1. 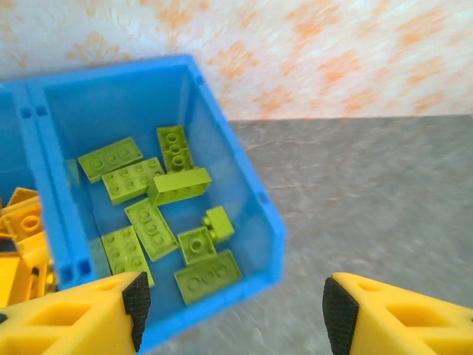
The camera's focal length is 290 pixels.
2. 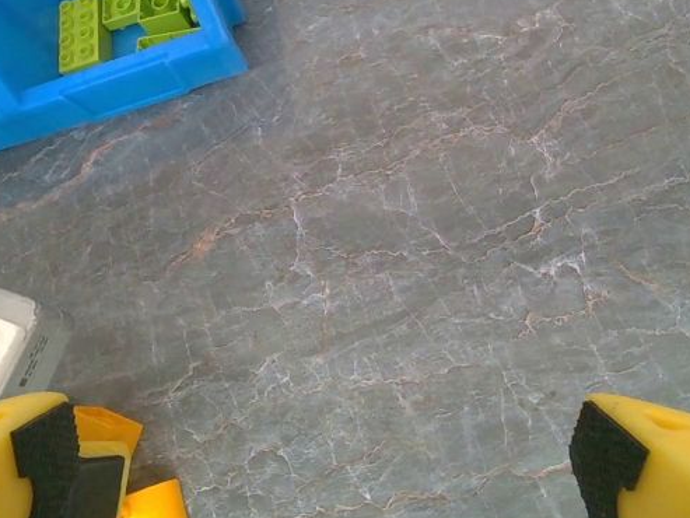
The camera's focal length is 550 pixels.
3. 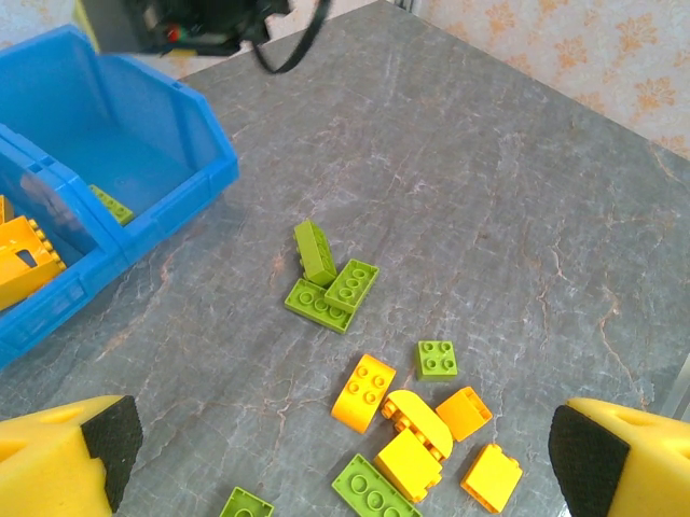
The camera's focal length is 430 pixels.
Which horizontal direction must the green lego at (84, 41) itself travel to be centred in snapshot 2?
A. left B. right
B
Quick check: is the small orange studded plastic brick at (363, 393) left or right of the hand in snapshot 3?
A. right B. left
A
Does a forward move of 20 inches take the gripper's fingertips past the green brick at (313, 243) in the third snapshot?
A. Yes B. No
A
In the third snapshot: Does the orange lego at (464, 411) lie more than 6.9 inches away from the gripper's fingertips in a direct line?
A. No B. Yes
B
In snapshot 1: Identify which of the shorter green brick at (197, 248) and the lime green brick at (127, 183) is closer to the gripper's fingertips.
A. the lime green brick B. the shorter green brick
B
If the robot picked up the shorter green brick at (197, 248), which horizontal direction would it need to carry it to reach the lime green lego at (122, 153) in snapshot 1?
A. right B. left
B
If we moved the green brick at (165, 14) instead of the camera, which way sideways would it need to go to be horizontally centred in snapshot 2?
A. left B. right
B
